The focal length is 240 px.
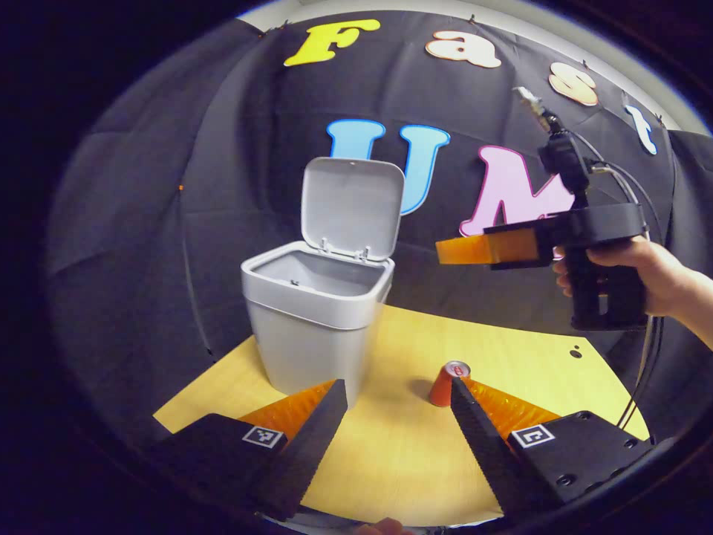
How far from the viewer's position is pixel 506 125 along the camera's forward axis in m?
0.430

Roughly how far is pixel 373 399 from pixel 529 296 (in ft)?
1.937

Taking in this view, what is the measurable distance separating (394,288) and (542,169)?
0.617 metres

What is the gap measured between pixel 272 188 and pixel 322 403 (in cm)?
75.4

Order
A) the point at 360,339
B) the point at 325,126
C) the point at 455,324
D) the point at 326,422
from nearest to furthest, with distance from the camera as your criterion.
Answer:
the point at 326,422
the point at 360,339
the point at 325,126
the point at 455,324

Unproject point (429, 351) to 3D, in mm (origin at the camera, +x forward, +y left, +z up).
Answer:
(582, -190, -260)

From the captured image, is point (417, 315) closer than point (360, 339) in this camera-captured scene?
No

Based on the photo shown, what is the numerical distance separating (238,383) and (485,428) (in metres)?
0.521

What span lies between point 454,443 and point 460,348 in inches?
13.62

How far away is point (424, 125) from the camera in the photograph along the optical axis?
507 millimetres

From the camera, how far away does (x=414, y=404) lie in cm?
40.7

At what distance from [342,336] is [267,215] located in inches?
24.17

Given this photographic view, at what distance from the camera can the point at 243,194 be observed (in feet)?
2.266

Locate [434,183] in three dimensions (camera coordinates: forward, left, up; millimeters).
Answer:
(568, -198, 254)

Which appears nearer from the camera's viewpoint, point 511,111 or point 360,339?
point 360,339

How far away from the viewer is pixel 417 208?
609 millimetres

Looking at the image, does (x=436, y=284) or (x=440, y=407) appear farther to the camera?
(x=436, y=284)

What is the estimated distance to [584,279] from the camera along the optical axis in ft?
0.389

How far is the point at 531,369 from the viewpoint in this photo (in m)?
0.475

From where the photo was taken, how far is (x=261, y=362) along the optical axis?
1.636ft

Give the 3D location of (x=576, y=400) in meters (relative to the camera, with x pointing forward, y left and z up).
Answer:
(0.316, -0.550, -0.404)

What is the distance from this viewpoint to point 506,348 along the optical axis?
0.580m

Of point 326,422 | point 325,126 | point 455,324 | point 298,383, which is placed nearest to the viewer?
point 326,422
